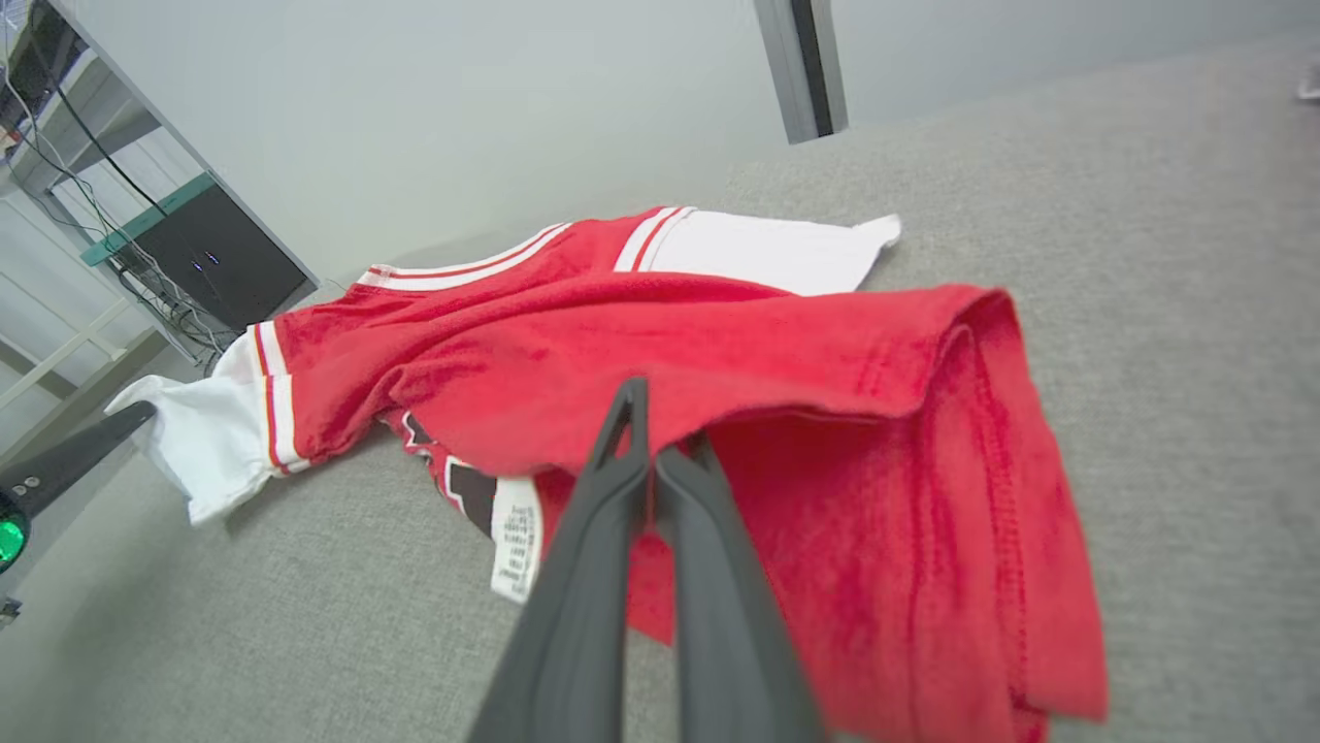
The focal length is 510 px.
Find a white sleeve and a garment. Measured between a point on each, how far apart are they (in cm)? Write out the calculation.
White sleeve: pixel (809, 259), depth ~ 20.5 cm
Garment: pixel (859, 393), depth ~ 13.0 cm
Offset across the image ~ 5.1 cm
Depth offset = 20.5 - 13.0 = 7.5 cm
Straight-line distance = sqrt(offset across the image**2 + depth offset**2) = sqrt(5.1**2 + 7.5**2) = 9.1 cm
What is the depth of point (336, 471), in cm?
24.6
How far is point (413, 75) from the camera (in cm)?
67.3
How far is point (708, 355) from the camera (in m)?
0.159
